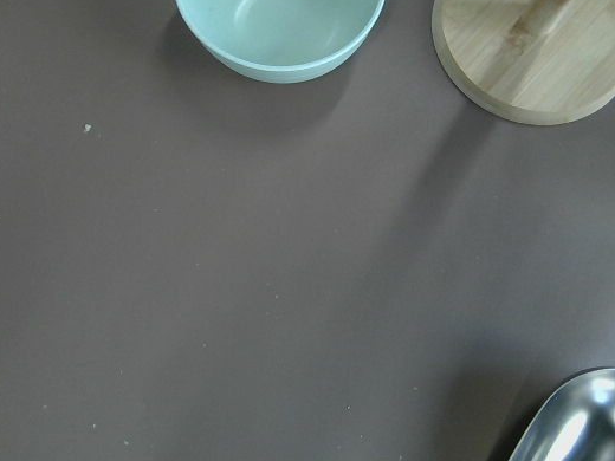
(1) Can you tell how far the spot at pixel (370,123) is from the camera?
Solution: Approximately 38.1 centimetres.
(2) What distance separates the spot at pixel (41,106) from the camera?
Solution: Approximately 38.6 centimetres.
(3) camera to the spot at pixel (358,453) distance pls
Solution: Approximately 33.2 centimetres.
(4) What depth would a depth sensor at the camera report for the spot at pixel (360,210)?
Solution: Approximately 36.7 centimetres.
